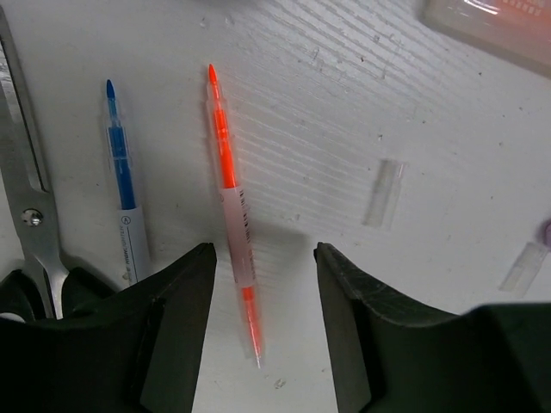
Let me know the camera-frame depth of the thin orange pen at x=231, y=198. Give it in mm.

141 millimeters

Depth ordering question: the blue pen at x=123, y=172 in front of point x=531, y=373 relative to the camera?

no

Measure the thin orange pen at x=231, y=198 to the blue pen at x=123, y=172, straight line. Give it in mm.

42 millimeters

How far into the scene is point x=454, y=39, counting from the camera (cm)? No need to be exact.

14 centimeters

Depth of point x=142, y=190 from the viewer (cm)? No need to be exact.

13 centimeters

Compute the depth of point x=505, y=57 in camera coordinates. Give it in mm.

142 millimeters

